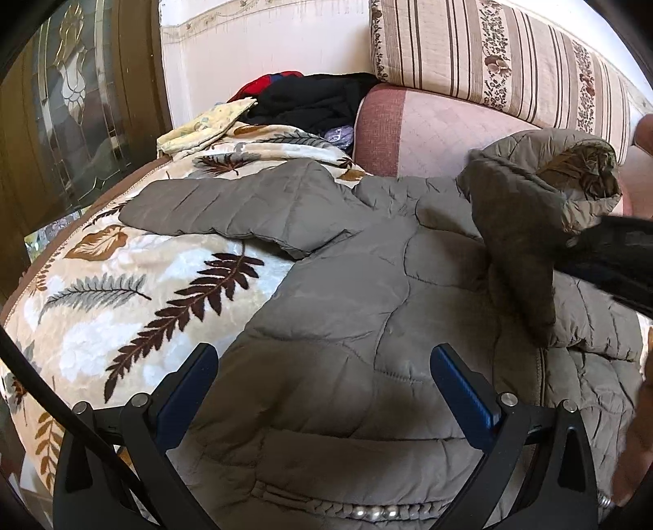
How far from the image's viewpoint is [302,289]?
20.8 centimetres

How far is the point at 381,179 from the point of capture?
353 millimetres

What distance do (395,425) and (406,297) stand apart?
0.105m

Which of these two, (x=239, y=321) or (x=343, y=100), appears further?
(x=343, y=100)

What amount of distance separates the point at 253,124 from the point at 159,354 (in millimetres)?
577

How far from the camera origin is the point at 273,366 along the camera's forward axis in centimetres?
16.0

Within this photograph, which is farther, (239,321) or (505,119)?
(505,119)

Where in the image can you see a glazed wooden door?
(69, 106)

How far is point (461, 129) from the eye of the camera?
381 mm

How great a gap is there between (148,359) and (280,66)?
34.84 inches

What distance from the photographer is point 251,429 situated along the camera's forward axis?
128 millimetres

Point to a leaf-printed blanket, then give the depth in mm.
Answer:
(135, 293), 234 mm

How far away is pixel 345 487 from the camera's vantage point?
0.341ft

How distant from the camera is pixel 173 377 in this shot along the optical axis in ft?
0.248

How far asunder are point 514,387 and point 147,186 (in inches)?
24.61

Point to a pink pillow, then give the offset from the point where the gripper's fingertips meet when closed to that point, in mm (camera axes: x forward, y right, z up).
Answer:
(428,130), offset (274, 202, 312)

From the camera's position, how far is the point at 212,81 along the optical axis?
0.710 metres

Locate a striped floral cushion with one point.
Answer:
[489,52]

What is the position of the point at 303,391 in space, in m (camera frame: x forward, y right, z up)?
(0.147, -0.014, -0.076)

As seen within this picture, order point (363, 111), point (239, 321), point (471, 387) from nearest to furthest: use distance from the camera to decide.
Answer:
1. point (471, 387)
2. point (239, 321)
3. point (363, 111)

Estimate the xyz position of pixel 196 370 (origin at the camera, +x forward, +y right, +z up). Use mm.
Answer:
(84, -51, -39)
